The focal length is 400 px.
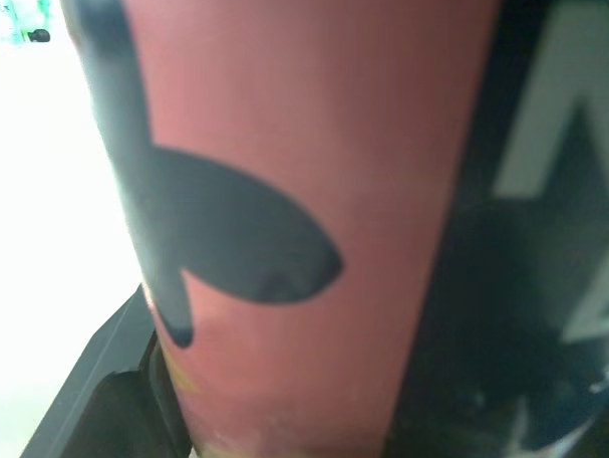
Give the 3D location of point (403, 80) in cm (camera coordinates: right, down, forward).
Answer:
(0.9, -1.4, 3.6)

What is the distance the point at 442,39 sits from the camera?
3.4cm

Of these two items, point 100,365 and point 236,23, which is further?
point 100,365

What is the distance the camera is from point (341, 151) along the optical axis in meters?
0.040

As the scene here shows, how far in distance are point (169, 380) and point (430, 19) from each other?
0.202ft

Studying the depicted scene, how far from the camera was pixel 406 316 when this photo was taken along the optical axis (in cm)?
4.9

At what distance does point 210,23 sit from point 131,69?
11mm

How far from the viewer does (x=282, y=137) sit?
0.041 metres

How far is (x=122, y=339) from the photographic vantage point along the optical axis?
6.1cm

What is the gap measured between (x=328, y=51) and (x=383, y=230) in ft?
0.062

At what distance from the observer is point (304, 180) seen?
0.139 feet

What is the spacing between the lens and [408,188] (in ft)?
0.134

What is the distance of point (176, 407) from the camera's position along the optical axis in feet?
0.214

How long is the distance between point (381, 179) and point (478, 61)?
0.045ft

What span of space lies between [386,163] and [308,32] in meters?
0.014

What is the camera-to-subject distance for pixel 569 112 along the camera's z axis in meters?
0.036

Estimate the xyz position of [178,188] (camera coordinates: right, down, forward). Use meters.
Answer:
(-0.015, -0.005, 0.047)

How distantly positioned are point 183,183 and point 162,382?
0.113ft

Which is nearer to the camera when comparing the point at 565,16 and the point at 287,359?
the point at 565,16

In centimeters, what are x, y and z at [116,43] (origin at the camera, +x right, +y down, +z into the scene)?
(-2.0, -1.9, 4.1)

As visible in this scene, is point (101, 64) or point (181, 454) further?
point (181, 454)
